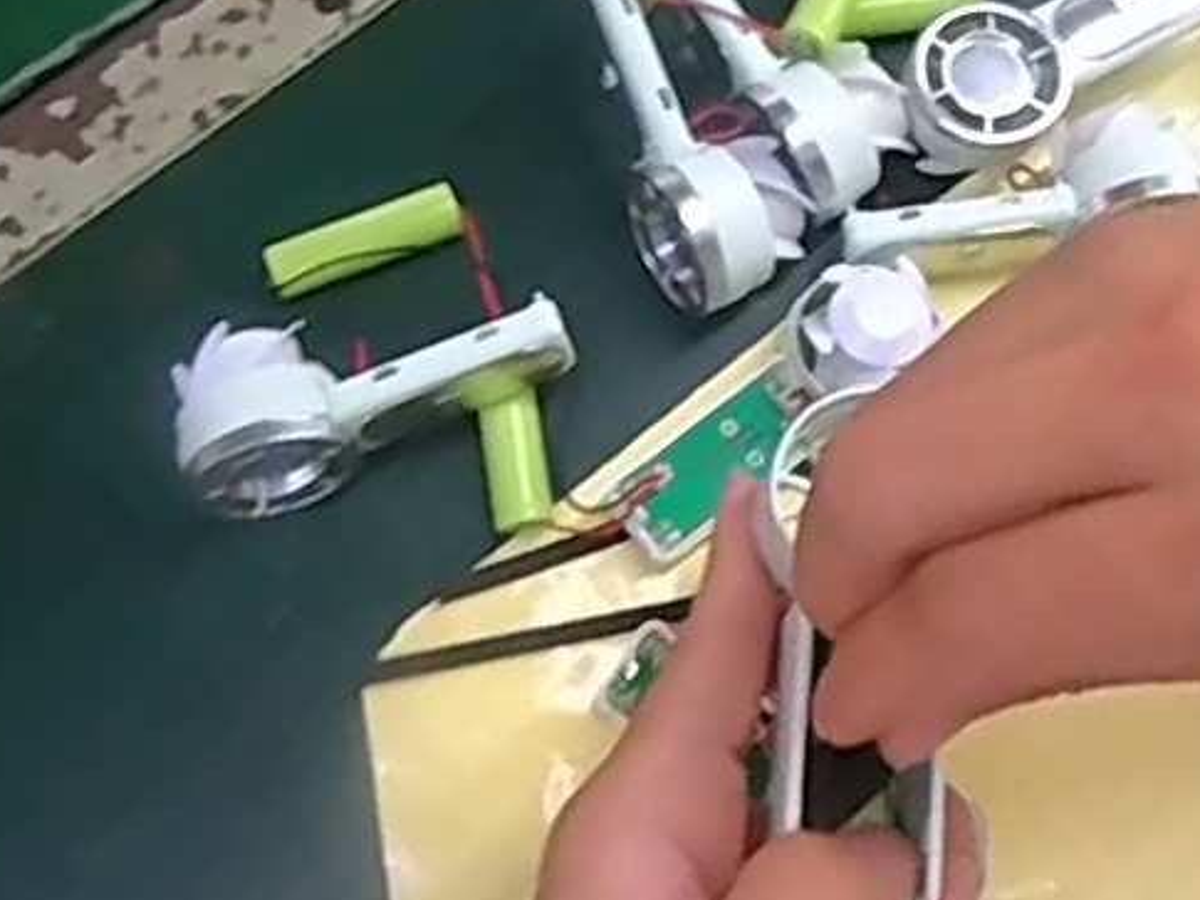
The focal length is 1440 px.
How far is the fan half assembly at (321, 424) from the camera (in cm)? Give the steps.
Edges: (174, 395), (576, 358)
True size ≈ 9.8 cm
Size in the image = sqrt((576 - 174)^2 + (395 - 358)^2) = 404 px
Depth = focal length * true size / size in the image = 1440 * 9.8 / 404 = 34.9 cm
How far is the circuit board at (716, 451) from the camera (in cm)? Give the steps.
Edges: (790, 375), (635, 543)
True size ≈ 5.6 cm
Size in the image = sqrt((790 - 635)^2 + (543 - 375)^2) = 229 px
Depth = focal length * true size / size in the image = 1440 * 5.6 / 229 = 35.2 cm
